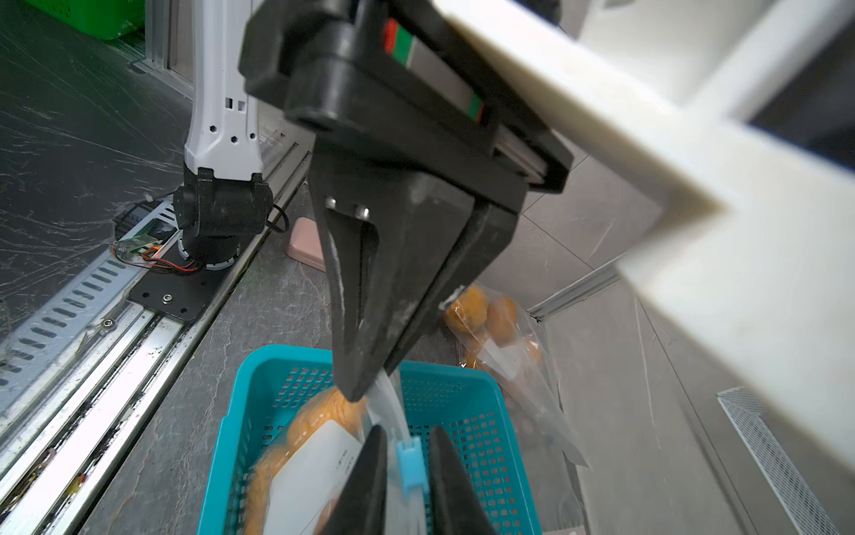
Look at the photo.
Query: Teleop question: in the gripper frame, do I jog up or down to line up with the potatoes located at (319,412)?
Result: down
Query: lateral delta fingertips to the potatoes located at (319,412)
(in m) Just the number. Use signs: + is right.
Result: -0.07
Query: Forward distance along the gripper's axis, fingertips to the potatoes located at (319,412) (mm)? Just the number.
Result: 91
